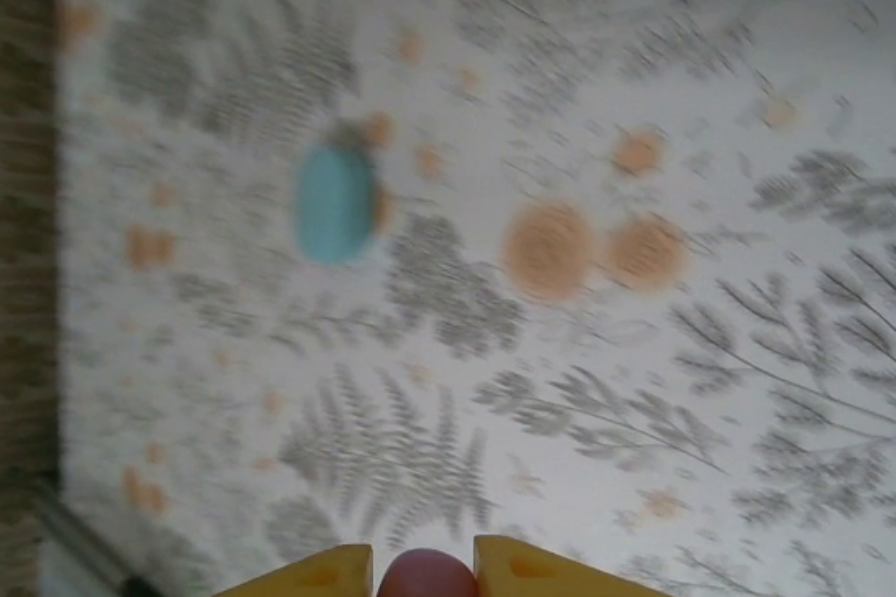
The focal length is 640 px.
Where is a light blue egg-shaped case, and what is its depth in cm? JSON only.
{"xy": [334, 203], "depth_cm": 31.9}
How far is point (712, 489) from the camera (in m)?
0.236
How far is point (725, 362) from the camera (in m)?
0.230
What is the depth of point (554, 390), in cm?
27.5
